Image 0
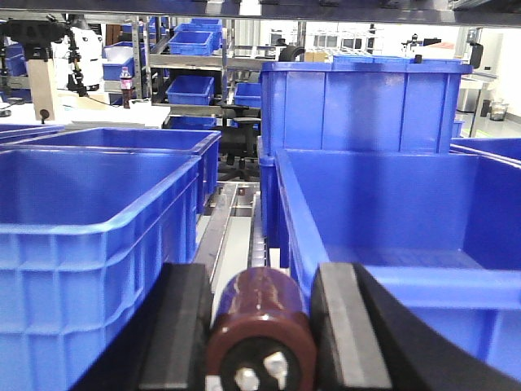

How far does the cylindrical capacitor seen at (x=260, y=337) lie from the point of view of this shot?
3.7 inches
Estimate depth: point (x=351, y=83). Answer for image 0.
26.4 inches
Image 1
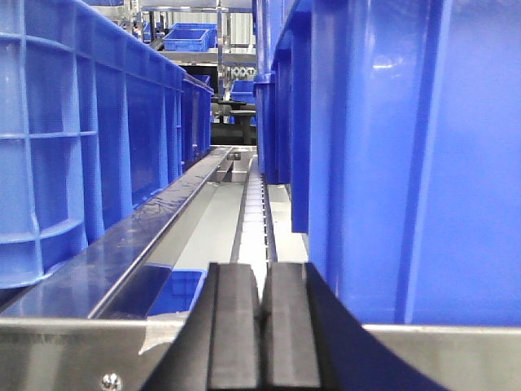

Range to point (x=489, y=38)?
6.4 inches
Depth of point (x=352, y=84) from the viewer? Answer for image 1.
6.7 inches
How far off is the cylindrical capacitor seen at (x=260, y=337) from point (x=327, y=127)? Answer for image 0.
24.4 inches
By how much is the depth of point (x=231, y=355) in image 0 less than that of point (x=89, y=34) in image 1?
6.7 inches
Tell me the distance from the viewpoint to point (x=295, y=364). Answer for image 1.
3.0 inches
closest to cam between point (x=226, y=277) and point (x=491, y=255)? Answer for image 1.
Point (x=226, y=277)
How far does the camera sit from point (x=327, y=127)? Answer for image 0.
27.1 inches
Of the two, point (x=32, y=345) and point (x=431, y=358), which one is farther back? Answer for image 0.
Point (x=32, y=345)
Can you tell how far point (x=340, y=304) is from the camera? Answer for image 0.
3.7 inches
